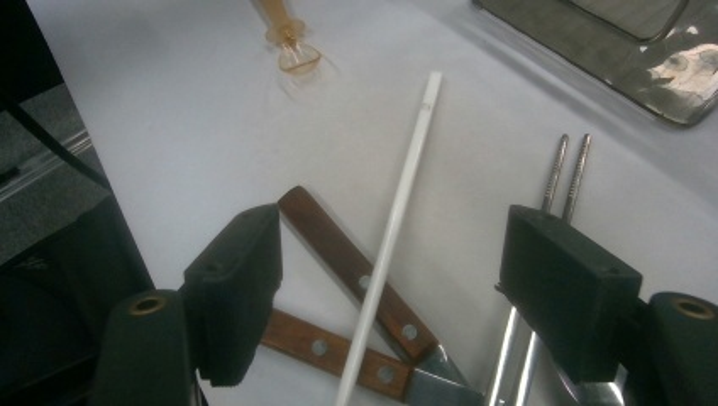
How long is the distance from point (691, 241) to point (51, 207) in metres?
1.344

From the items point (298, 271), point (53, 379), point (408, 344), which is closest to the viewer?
point (408, 344)

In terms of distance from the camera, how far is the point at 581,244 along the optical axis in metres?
0.076

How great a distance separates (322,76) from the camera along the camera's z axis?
0.230 meters

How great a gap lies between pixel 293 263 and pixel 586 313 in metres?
0.129

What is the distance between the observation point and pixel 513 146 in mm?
188

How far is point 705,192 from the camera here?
16.3 cm

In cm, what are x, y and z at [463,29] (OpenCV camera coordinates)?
(6.6, -11.0, 23.3)

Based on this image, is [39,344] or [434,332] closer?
[434,332]

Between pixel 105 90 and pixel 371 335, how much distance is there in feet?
0.805

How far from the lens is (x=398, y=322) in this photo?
146 mm

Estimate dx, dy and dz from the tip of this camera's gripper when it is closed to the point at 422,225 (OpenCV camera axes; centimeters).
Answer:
(2.1, 0.4, 6.2)

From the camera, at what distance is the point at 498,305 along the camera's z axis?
0.153m

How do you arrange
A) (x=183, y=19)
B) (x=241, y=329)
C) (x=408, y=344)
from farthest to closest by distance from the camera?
(x=183, y=19), (x=408, y=344), (x=241, y=329)

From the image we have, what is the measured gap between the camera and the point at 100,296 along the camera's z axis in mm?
236

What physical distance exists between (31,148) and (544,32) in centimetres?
148.5

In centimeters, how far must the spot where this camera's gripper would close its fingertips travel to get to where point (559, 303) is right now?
5.1

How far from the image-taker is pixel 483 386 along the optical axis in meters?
0.140

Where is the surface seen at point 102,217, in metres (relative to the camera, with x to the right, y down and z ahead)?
(-0.193, 0.011, 0.275)

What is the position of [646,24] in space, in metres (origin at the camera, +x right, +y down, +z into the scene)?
(0.127, -0.079, 0.161)

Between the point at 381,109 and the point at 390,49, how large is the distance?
0.161ft

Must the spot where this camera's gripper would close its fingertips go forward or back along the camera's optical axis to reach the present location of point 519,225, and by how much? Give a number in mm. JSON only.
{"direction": "back", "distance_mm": 22}

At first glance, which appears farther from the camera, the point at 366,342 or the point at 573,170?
the point at 573,170

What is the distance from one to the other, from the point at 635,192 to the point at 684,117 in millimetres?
44

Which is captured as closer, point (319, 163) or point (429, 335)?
point (429, 335)

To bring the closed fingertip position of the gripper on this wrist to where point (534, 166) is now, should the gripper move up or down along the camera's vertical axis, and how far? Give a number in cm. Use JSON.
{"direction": "up", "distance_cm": 2.5}

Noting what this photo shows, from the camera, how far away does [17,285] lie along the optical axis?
0.247 meters
